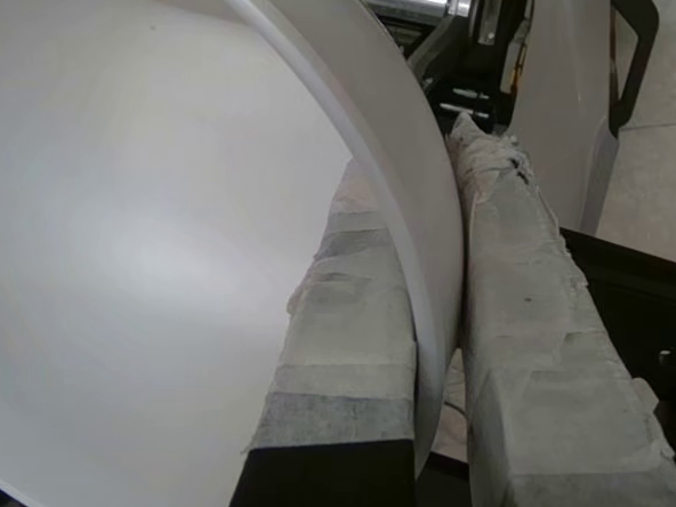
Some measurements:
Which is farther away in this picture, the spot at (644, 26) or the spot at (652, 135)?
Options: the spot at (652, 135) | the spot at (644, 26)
the spot at (652, 135)
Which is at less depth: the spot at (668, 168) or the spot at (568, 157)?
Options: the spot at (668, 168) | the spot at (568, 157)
the spot at (568, 157)
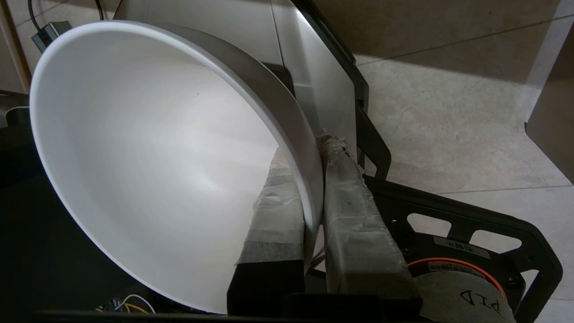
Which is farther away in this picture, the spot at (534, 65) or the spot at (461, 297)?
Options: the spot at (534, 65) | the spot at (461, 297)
the spot at (534, 65)
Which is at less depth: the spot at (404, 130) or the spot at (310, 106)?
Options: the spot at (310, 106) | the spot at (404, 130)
the spot at (310, 106)
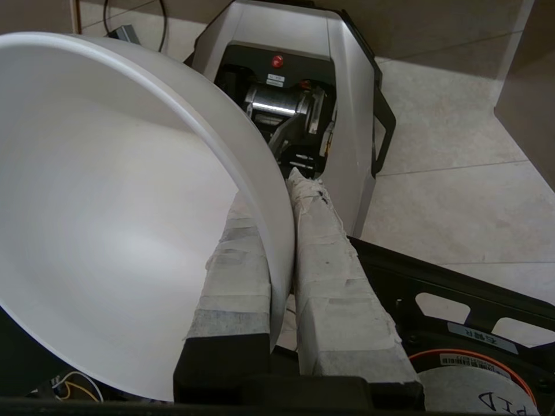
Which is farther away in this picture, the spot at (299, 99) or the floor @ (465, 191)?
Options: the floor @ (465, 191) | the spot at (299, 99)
the floor @ (465, 191)
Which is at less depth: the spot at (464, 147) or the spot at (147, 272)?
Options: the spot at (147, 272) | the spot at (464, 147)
the spot at (147, 272)
